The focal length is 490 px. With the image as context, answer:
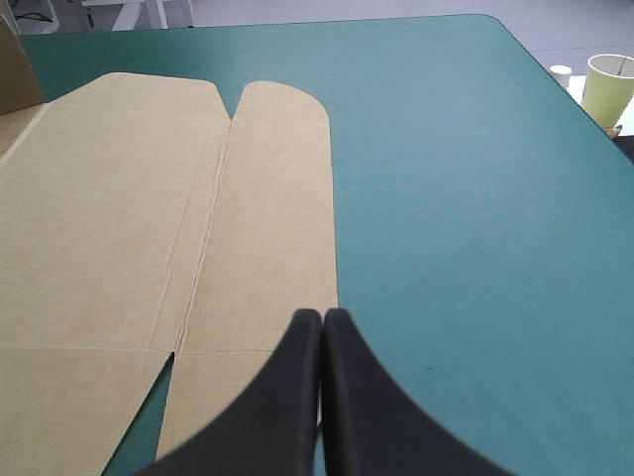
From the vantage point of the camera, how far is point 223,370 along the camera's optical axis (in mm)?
282

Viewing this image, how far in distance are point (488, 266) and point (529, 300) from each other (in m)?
0.037

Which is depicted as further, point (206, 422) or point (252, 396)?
point (206, 422)

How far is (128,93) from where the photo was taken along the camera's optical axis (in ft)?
1.711

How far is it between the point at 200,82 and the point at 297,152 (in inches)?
7.41

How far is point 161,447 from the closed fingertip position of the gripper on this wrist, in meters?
0.177

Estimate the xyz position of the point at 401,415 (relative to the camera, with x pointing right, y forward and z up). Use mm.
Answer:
(13, 75, -31)

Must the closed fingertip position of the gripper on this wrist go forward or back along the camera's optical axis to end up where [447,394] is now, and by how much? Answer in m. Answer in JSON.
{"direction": "forward", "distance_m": 0.159}

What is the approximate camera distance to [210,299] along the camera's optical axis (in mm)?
317

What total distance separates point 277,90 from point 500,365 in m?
0.379

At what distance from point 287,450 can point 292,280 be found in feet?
0.875

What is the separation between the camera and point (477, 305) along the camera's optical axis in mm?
327

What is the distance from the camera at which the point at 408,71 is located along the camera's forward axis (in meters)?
0.588

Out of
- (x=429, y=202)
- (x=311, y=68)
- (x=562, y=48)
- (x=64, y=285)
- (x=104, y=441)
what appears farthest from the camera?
(x=562, y=48)

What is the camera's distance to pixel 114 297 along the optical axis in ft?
1.048

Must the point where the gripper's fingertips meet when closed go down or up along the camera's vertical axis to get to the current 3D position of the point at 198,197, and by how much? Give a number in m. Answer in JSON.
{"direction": "up", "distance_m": 0.046}

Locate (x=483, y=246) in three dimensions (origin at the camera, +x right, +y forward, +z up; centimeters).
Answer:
(12.6, 36.9, -2.4)

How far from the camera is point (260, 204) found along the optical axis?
1.291ft

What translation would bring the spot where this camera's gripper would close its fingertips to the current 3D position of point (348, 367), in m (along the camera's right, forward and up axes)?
(0.005, -0.032, 0.004)

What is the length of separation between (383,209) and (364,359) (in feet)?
1.030

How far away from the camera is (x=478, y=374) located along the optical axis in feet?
0.953

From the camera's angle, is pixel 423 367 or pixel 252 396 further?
pixel 423 367

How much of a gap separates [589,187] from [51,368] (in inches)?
16.57

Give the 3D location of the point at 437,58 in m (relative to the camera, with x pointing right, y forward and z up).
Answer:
(0.152, 0.616, 0.196)

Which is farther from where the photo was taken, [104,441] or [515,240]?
[515,240]

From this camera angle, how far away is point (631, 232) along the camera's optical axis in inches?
14.85

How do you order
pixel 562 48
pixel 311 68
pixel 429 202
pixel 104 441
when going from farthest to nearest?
pixel 562 48 > pixel 311 68 > pixel 429 202 > pixel 104 441
